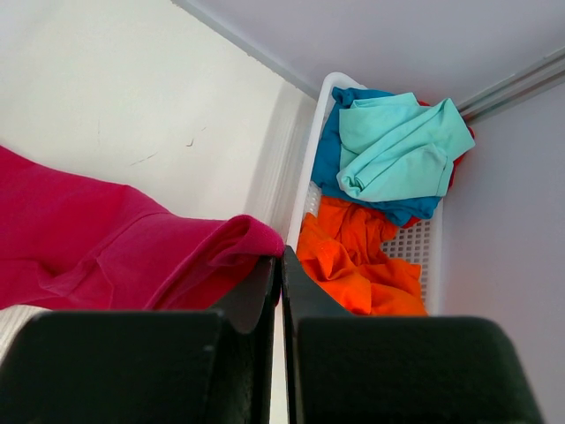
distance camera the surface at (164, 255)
20 cm
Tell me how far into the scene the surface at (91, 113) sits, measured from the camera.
41 cm
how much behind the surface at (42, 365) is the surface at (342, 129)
49 cm
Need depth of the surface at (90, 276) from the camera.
30 cm
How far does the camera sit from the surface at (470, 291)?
46 cm
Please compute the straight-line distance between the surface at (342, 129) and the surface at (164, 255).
39 cm
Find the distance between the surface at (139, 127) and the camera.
44 cm
